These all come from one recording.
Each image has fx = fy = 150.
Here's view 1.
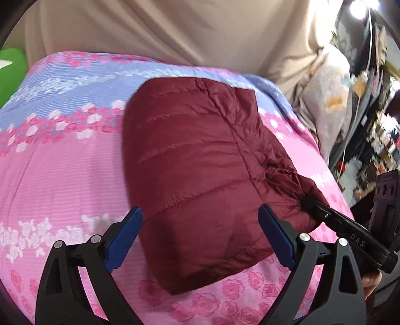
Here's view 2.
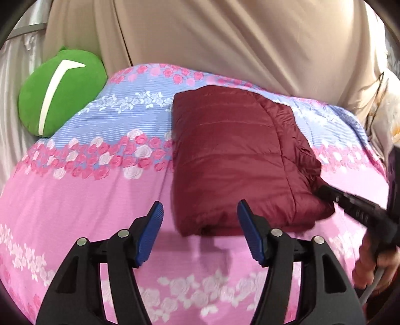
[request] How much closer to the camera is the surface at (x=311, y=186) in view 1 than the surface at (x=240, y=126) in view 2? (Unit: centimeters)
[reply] 6.3 cm.
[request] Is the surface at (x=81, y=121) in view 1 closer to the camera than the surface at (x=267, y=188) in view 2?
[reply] No.
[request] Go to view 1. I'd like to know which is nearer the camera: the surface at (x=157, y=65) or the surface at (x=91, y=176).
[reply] The surface at (x=91, y=176).
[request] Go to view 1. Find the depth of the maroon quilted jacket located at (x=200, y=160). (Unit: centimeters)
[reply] 16.8 cm.
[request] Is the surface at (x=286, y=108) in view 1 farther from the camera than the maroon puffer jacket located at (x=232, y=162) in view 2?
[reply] Yes.
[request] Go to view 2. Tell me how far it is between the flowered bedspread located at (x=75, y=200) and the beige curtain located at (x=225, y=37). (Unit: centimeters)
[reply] 57.0 cm.
